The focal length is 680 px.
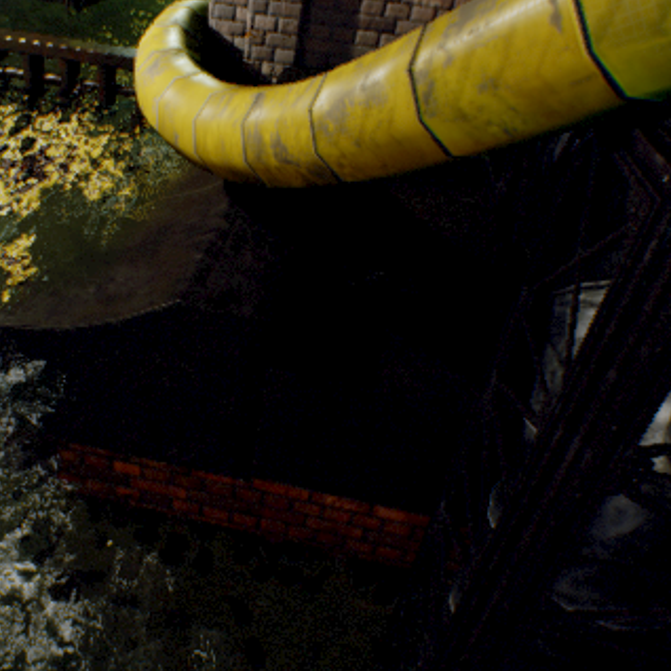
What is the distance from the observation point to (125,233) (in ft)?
12.3

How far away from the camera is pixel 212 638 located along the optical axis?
4.38 meters

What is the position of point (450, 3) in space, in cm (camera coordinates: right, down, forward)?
(67, -204, 419)

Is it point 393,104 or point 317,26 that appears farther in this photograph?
point 317,26

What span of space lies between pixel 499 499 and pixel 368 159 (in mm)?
1202

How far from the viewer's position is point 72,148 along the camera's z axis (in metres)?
5.04

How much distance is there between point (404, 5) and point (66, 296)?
2.75 metres

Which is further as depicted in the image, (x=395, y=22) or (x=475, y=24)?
(x=395, y=22)

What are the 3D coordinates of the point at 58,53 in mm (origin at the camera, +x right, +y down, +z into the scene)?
(-2081, -2109, 4721)

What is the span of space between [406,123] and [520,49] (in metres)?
0.40

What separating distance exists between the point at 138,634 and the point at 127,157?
3328 millimetres

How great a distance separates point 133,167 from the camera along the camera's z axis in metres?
4.59

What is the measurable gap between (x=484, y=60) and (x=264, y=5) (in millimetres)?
2903

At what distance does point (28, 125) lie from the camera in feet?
16.6

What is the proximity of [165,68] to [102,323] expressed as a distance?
147cm

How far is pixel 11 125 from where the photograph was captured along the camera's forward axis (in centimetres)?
523

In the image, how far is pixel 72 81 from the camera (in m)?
4.92

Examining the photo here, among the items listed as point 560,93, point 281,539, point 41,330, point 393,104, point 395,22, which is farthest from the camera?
point 395,22

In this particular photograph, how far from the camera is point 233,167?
112 inches

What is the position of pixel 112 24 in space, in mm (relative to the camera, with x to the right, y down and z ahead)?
(-2952, -4110, 8415)

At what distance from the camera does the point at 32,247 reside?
140 inches

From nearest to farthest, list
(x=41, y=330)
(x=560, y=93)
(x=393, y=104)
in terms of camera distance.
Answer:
1. (x=560, y=93)
2. (x=393, y=104)
3. (x=41, y=330)

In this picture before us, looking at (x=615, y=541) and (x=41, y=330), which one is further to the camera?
(x=41, y=330)
